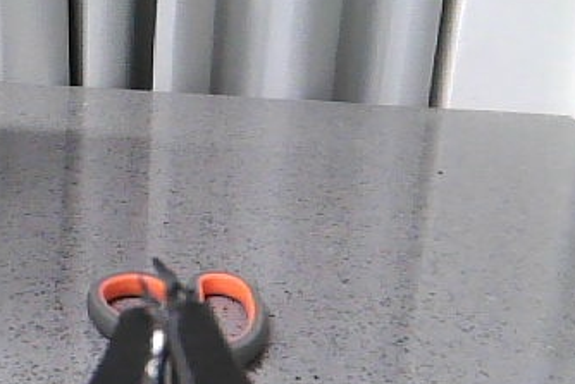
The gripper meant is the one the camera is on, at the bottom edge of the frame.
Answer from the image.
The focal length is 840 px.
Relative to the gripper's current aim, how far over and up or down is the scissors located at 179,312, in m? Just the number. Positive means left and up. [-0.001, 0.010]
